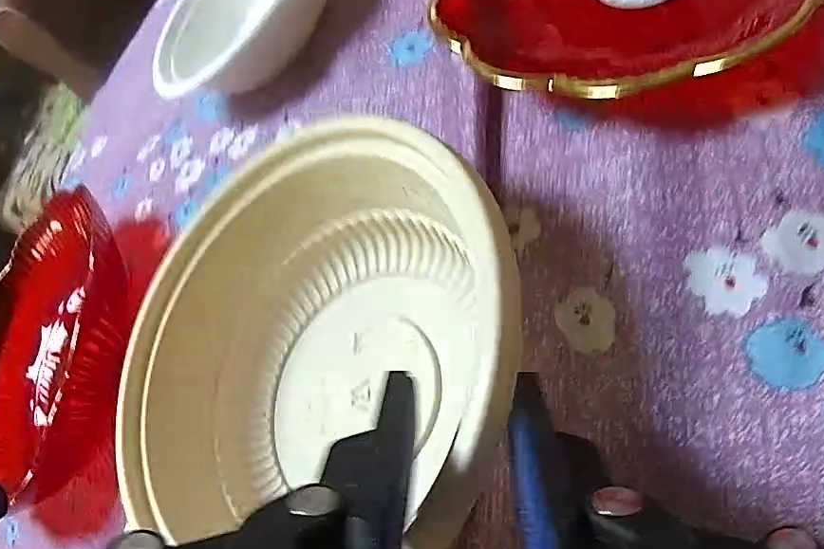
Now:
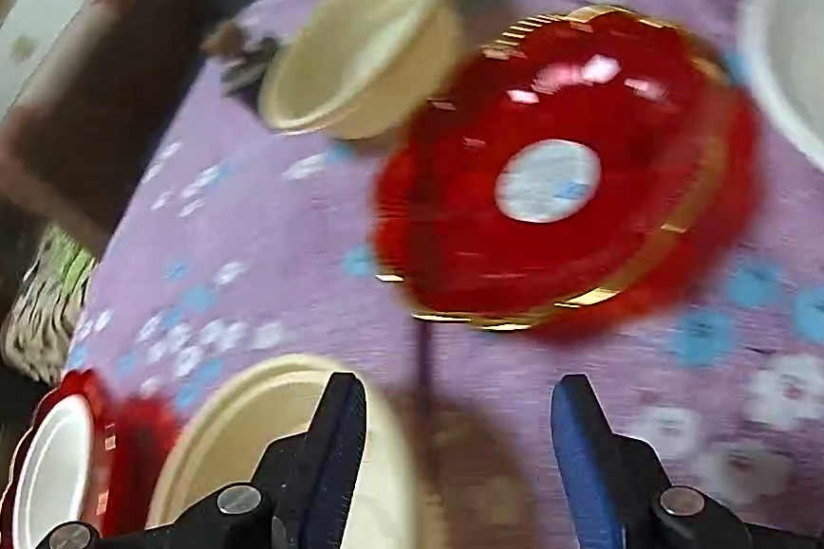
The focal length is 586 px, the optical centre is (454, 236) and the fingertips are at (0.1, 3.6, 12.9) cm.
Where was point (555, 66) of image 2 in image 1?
out of view
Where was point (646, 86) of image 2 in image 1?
out of view
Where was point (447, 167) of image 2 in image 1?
out of view
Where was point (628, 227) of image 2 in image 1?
[745, 14]
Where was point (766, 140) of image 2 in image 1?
out of view
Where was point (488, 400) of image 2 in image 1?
[570, 196]
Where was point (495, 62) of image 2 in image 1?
out of view
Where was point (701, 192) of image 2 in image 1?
out of view
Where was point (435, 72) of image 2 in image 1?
out of view
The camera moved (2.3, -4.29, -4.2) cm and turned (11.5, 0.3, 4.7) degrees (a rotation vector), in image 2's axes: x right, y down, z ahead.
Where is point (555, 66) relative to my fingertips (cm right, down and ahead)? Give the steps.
In image 1: out of view, so can't triangulate
Depth by eye ≈ 27.0 cm
Right of the camera ≈ 4.9 cm
Down from the camera ≈ -8.2 cm
From the fingertips = (right, down, depth) − fingertips = (4.9, -8.2, 27.0) − (0.1, 3.6, 12.9) = (4.8, -11.8, 14.1) cm
Between the fingers? no
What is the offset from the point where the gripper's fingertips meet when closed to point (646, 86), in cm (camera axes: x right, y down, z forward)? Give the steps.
In image 1: out of view, so can't triangulate
Depth by eye ≈ 23.5 cm
Right of the camera ≈ 8.2 cm
Down from the camera ≈ -6.4 cm
From the fingertips = (right, down, depth) − fingertips = (8.2, -6.4, 23.5) − (0.1, 3.6, 12.9) = (8.1, -10.0, 10.6) cm
Between the fingers? no
